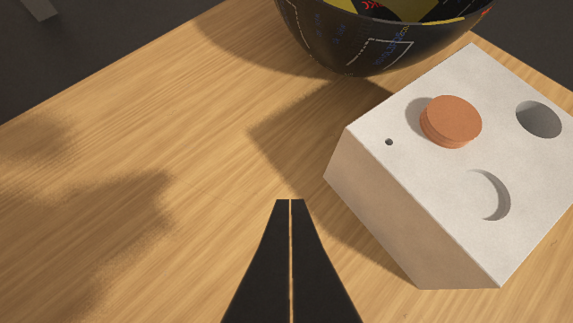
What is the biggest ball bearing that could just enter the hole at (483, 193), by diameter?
2.5 centimeters

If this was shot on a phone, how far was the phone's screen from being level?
25 degrees

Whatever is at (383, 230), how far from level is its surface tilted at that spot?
90 degrees

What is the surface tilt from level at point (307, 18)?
79 degrees

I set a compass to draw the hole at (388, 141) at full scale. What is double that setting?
0.4 centimeters

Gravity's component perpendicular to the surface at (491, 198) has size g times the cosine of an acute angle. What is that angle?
0 degrees

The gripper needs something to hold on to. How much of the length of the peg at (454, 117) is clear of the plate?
0.8 centimeters

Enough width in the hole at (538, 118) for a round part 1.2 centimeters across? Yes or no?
yes

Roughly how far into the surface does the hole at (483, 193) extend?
0.3 centimeters

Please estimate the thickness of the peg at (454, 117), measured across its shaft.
2.7 centimeters

